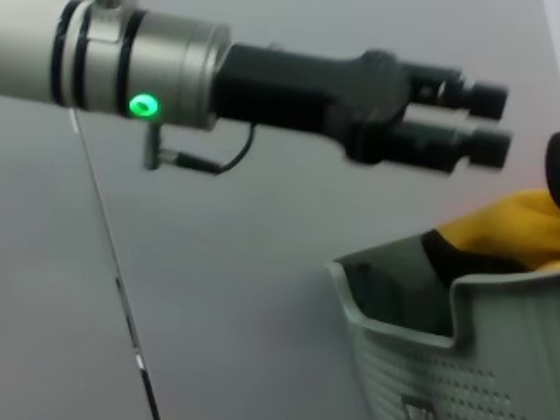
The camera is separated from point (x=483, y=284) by 494 mm.
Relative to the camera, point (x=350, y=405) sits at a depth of 807 mm.
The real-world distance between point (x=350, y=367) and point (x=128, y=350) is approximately 171 mm.
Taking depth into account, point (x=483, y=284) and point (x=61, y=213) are 368 mm apart.
